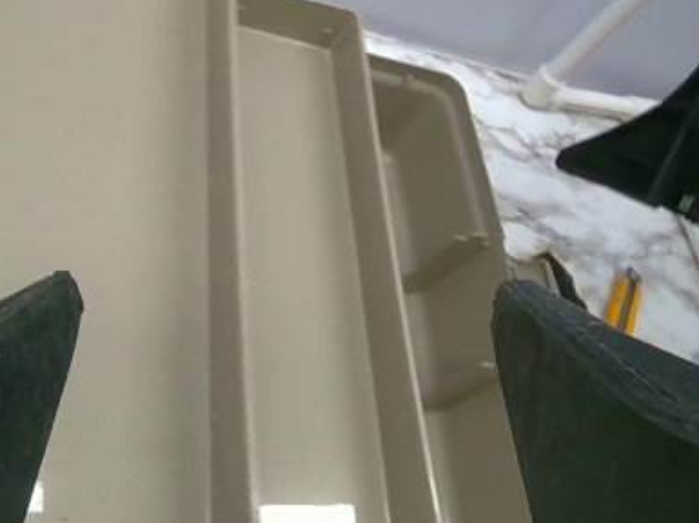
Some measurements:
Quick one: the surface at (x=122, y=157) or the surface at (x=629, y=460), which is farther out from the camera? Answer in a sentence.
Of the surface at (x=629, y=460) and the surface at (x=122, y=157), the more distant from the viewpoint is the surface at (x=122, y=157).

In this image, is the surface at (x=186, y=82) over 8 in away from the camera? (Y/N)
Y

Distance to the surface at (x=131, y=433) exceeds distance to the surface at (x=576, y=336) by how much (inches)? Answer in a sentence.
The depth of the surface at (x=131, y=433) minus the depth of the surface at (x=576, y=336) comes out to 6.8 in.

